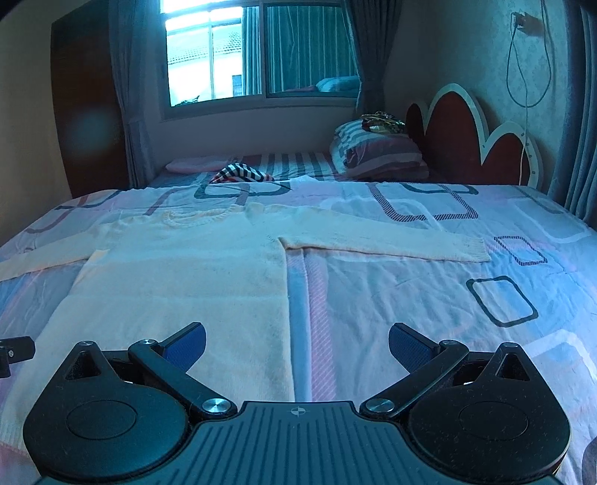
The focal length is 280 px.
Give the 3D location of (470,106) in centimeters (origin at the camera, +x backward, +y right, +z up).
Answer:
(-108.6, 89.8, 78.9)

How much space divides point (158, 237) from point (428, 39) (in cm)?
221.3

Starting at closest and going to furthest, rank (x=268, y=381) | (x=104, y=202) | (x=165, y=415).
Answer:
1. (x=165, y=415)
2. (x=268, y=381)
3. (x=104, y=202)

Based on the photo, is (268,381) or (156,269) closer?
(268,381)

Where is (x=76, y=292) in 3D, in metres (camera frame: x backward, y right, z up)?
(-0.339, -0.354, -0.055)

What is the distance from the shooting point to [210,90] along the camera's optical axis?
197.3cm

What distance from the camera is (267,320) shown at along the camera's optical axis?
1.042 ft

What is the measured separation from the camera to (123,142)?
6.071 feet

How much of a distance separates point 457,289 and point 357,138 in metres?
1.412

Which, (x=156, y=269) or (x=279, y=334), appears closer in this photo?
(x=279, y=334)

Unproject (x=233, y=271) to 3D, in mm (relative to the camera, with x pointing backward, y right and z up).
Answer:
(-398, -95, -20)

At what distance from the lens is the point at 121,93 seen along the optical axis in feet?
5.135

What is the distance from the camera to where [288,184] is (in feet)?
2.333

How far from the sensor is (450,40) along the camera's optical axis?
1.181 meters

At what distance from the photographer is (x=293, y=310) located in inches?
13.27

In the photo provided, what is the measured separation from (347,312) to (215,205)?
1.378 ft

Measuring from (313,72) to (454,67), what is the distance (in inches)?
45.72

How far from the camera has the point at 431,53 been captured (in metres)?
1.447

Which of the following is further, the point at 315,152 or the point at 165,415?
the point at 315,152

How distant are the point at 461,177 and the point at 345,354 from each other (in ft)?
4.701

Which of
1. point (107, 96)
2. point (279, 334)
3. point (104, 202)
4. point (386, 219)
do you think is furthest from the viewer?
point (107, 96)

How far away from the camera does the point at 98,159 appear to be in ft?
6.297

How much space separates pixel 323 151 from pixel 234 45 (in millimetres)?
1204
